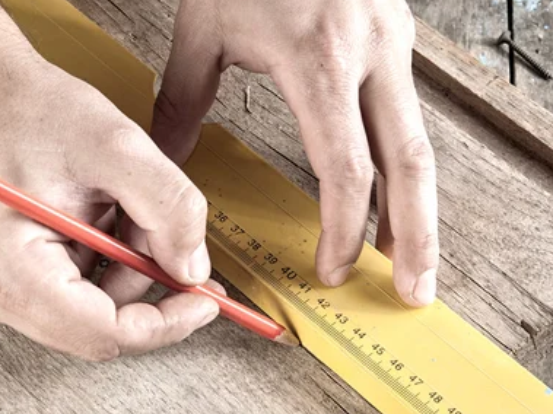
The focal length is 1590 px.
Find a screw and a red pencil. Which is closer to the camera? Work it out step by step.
Screw: at (524, 54), depth: about 82.2 cm
Red pencil: at (113, 248), depth: about 58.8 cm
Compare the depths: 58.8 < 82.2
Closer to the camera: red pencil
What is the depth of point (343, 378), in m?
0.622
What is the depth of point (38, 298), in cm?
57.2
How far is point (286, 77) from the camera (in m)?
0.626
